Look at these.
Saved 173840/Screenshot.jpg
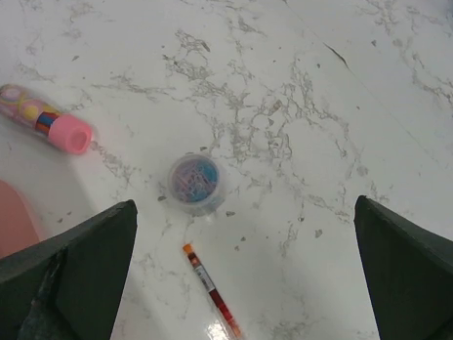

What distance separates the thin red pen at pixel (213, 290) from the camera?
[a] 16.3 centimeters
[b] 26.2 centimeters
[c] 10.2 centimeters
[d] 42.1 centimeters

d

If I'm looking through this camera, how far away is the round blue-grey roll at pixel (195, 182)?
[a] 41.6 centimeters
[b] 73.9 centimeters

a

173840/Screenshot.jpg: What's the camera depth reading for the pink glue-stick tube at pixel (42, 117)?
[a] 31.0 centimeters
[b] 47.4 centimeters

b

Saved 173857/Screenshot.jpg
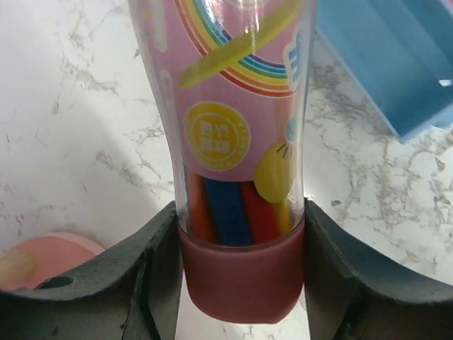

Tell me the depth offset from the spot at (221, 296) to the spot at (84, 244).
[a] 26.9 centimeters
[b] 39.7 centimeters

a

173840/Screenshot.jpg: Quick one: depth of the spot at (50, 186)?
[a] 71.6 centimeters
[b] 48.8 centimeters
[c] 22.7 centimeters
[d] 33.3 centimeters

b

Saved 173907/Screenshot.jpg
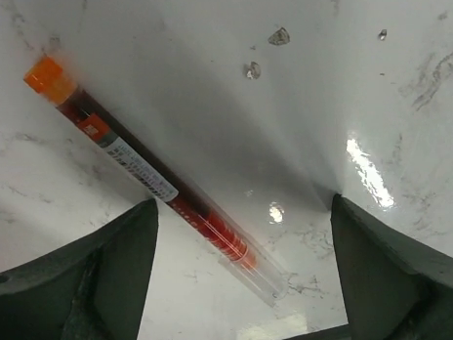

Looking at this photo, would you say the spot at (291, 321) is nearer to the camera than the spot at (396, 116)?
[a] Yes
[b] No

b

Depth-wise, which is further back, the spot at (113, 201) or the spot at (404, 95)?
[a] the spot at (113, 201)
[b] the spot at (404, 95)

a

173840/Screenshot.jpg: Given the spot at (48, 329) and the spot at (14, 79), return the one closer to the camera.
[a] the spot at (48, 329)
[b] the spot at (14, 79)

a

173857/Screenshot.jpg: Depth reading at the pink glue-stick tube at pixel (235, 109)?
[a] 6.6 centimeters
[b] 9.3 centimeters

b

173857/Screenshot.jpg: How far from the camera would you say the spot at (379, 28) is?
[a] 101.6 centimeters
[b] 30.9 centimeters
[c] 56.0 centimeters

b

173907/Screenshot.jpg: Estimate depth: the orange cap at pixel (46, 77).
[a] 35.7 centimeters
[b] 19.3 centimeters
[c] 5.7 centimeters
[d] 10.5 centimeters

d

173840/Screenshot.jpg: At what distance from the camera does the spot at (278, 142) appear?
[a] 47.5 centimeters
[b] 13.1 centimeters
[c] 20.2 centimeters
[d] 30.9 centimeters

a

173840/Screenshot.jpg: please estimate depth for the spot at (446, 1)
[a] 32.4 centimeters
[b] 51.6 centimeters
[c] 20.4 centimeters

b

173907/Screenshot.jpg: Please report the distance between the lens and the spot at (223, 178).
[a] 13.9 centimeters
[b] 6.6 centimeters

a

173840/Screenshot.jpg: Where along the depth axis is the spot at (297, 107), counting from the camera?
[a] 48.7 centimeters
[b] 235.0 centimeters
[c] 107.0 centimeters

a

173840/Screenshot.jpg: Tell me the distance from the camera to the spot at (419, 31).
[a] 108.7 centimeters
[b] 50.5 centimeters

b

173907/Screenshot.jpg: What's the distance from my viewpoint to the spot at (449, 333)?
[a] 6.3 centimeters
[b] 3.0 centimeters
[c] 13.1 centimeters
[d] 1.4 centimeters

a

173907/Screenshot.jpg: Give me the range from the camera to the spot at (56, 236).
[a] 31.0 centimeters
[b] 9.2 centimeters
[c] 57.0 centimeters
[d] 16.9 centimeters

d

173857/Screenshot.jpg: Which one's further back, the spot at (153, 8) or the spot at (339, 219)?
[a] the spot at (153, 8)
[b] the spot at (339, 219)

b

